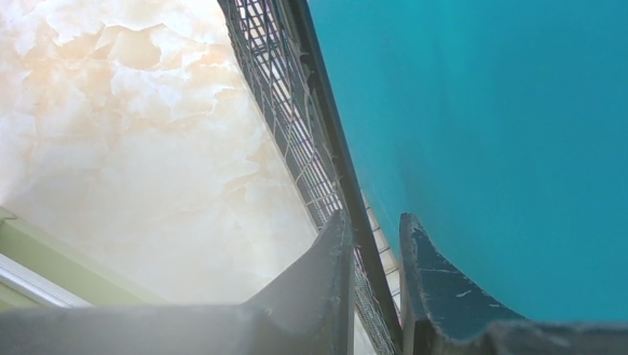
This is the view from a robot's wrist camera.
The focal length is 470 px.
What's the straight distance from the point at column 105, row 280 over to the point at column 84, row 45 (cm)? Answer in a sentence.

The 3D distance between the point at column 105, row 280 and the point at column 84, row 45 comes to 14 cm.

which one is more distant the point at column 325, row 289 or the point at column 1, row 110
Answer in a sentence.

Between the point at column 325, row 289 and the point at column 1, row 110, the greater distance from the camera belongs to the point at column 1, row 110.

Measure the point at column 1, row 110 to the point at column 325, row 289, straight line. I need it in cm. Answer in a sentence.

The distance from the point at column 1, row 110 to the point at column 325, row 289 is 27 cm.

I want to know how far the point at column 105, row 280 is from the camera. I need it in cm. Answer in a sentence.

Along the camera's viewing axis, the point at column 105, row 280 is 28 cm out.

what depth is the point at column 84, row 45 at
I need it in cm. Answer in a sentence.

The estimated depth of the point at column 84, row 45 from the camera is 29 cm.

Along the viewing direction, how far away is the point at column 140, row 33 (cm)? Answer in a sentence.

In this image, the depth of the point at column 140, row 33 is roughly 30 cm.

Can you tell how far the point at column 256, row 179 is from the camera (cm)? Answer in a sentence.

The depth of the point at column 256, row 179 is 29 cm.

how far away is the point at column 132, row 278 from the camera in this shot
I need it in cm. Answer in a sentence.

The depth of the point at column 132, row 278 is 28 cm.

